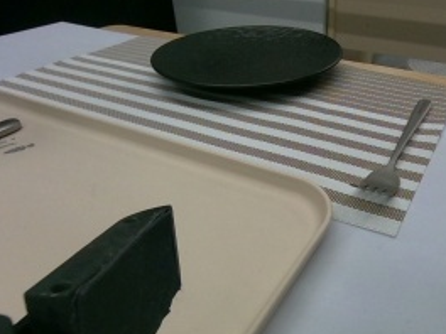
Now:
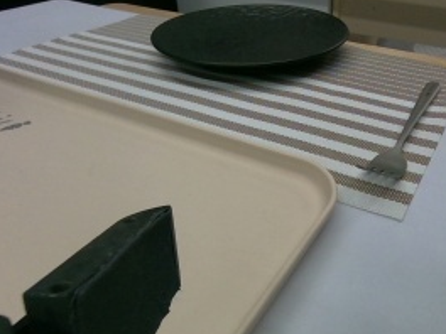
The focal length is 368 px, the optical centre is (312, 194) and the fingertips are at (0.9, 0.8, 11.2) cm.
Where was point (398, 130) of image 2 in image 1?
[391, 147]
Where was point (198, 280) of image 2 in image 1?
[198, 296]
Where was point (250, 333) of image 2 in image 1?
out of view
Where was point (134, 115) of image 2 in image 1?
[135, 137]
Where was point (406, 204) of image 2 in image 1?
[399, 221]
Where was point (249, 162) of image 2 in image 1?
[246, 182]
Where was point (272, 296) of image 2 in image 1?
[271, 311]
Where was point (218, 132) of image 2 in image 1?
[216, 152]
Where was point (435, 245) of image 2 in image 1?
[428, 259]
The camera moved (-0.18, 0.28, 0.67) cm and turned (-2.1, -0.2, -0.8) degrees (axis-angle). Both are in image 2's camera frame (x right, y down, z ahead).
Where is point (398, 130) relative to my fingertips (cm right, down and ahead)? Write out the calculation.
In image 1: (391, 147)
Lens distortion: small
Without the rotation = (391, 147) rotated by (2.1, 0.2, 0.8) degrees = (394, 134)
Disparity in x = 394 - 398 = -4 px, too small to triangulate
Estimated depth ~ 28.2 cm
Right of the camera = (x - centre x) * depth / focal length = (398 - 312) * 28.2 / 368 = 6.6 cm
Down from the camera = (y - centre y) * depth / focal length = (130 - 194) * 28.2 / 368 = -4.9 cm
Offset = (right, down, depth) - fingertips = (6.6, -4.9, 28.2) - (0.9, 0.8, 11.2) = (5.7, -5.7, 17.0) cm
Would the fingertips close on that exact spot? no
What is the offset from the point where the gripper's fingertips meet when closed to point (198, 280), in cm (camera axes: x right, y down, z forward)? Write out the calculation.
In image 1: (198, 296)
Lens distortion: small
Without the rotation = (198, 296) rotated by (2.1, 0.2, 0.8) degrees = (199, 280)
Disparity in x = 199 - 198 = 1 px, too small to triangulate
Estimated depth ~ 16.9 cm
Right of the camera = (x - centre x) * depth / focal length = (198 - 312) * 16.9 / 368 = -5.2 cm
Down from the camera = (y - centre y) * depth / focal length = (280 - 194) * 16.9 / 368 = 3.9 cm
Offset = (right, down, depth) - fingertips = (-5.2, 3.9, 16.9) - (0.9, 0.8, 11.2) = (-6.1, 3.1, 5.7) cm
Would the fingertips close on that exact spot? no
